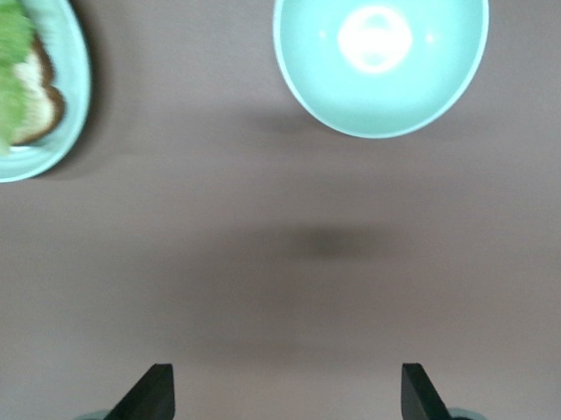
What's the sideways correction so the jaws line up with the bowl @ column 380, row 54, in metres? -> 0.060 to the right
Teleop check: in the wrist view, should I jog up or down to line up with the bowl @ column 380, row 54, and how far, in metres? -> 0.180 up
The bowl @ column 380, row 54: still ahead of the fingertips after they advance 0.32 meters in the direction they face? -> no
